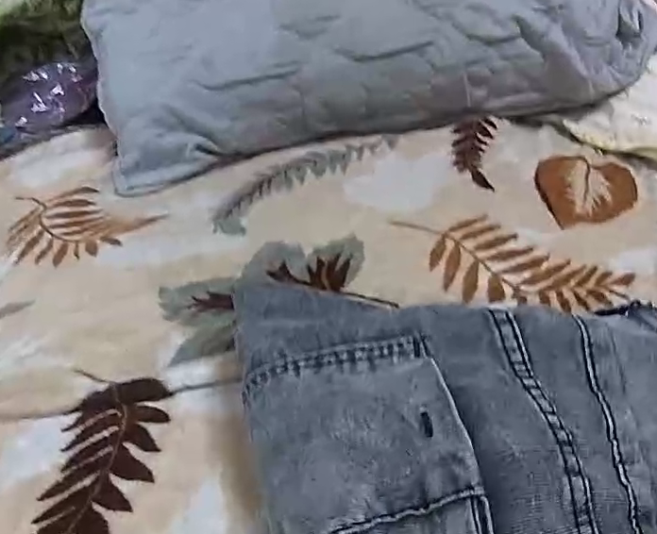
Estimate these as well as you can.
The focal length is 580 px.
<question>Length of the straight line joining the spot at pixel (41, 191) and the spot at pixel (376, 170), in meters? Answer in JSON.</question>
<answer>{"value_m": 0.334}</answer>
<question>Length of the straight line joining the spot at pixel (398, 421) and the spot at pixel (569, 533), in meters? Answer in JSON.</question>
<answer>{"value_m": 0.078}</answer>
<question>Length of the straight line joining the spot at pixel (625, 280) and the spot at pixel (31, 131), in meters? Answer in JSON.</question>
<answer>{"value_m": 0.636}</answer>
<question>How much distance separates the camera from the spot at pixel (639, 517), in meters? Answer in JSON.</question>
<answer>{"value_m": 0.193}</answer>
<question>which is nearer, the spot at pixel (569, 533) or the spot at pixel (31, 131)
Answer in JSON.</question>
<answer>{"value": "spot at pixel (569, 533)"}</answer>
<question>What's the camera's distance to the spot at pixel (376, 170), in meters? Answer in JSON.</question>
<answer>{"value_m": 0.533}</answer>
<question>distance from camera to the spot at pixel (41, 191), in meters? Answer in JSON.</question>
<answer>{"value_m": 0.547}</answer>
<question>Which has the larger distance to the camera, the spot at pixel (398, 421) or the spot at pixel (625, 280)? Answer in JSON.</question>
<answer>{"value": "spot at pixel (625, 280)"}</answer>
